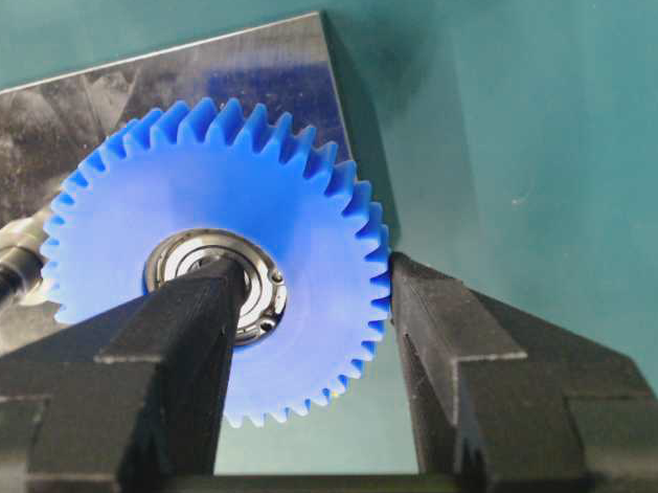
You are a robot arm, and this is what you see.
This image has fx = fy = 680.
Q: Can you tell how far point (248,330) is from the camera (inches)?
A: 6.4 in from the camera.
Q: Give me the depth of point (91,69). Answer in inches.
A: I'd say 8.2 in.
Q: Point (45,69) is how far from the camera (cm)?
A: It's roughly 23.0 cm from the lens.
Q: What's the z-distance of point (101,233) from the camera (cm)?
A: Roughly 15.1 cm from the viewpoint.
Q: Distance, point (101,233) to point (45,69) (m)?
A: 0.107 m
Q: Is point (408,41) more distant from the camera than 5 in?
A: Yes
